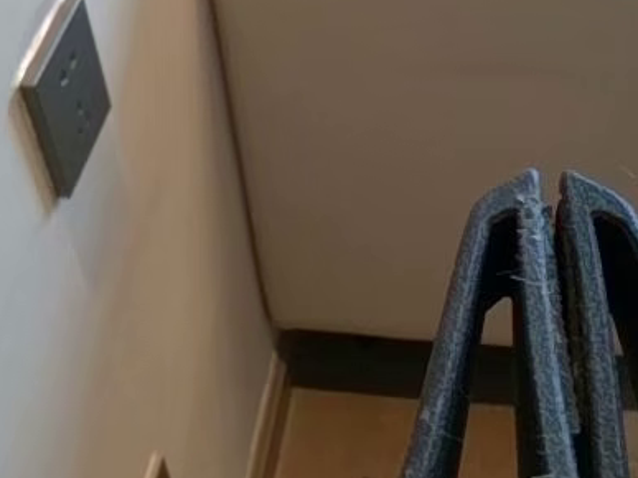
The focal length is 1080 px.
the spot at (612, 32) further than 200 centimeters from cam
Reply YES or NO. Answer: NO
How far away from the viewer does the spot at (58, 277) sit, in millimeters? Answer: Around 653 millimeters.
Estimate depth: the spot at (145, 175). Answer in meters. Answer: It's about 0.800 meters away.
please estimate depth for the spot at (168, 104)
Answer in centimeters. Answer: The spot at (168, 104) sits about 84.4 centimeters away.
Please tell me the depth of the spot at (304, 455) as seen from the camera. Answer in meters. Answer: Close to 1.315 meters.
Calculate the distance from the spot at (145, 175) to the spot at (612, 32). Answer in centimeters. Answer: Roughly 39.7 centimeters in a straight line.
